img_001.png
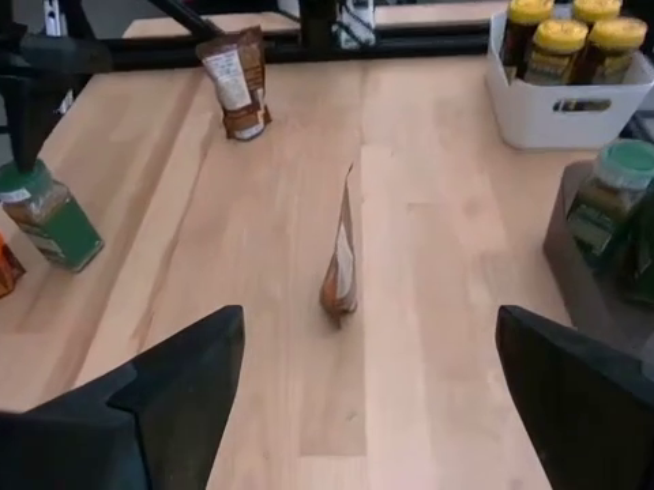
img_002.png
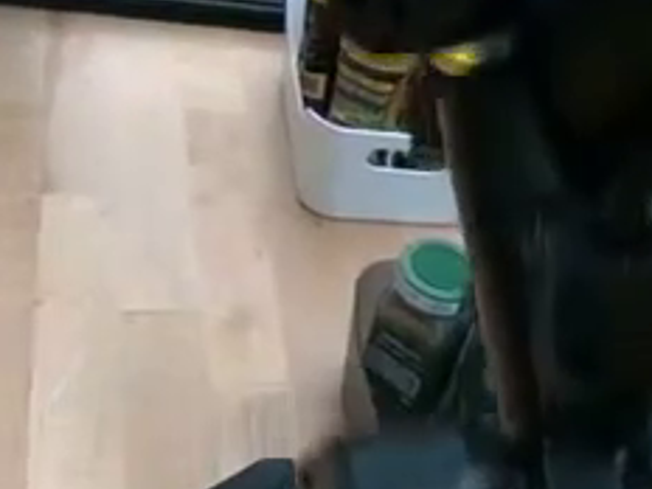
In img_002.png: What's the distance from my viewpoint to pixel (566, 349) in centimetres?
23.5

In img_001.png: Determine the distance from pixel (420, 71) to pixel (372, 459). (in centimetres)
52.6

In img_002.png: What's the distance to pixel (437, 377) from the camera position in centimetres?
48.2

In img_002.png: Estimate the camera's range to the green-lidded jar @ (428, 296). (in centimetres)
45.1

